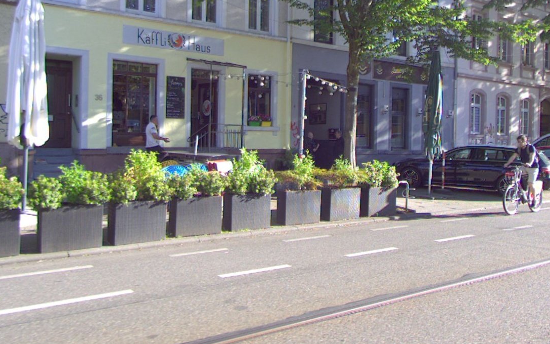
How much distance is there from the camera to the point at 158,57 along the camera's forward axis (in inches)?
567

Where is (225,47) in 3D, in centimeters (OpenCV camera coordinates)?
(-159, -385, 1576)

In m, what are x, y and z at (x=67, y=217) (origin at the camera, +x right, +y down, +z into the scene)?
(-2.88, 0.60, 6.87)

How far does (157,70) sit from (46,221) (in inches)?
335

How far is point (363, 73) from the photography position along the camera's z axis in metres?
19.5

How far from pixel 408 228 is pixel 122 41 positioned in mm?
9384

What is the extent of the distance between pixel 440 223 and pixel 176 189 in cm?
485

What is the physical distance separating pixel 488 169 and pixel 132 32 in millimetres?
11247

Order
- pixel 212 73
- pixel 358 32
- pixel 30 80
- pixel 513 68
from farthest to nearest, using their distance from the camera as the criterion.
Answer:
pixel 513 68, pixel 212 73, pixel 358 32, pixel 30 80

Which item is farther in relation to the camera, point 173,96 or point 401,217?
point 173,96

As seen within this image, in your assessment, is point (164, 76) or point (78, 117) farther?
point (164, 76)

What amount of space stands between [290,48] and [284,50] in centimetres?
37

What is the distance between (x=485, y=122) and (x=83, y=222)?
22361 millimetres

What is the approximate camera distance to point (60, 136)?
45.7 feet

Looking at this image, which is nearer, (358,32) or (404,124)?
(358,32)

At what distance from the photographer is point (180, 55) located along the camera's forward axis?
14825mm

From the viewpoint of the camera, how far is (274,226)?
8985 mm

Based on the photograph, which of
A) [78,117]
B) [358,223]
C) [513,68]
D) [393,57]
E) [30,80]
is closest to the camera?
[30,80]

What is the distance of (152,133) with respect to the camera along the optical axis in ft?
45.7

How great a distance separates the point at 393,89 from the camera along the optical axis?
20885 millimetres

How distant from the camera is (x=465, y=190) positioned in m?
15.2

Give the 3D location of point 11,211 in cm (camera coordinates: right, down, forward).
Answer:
(-346, 49, 647)

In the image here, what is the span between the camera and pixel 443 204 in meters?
12.2
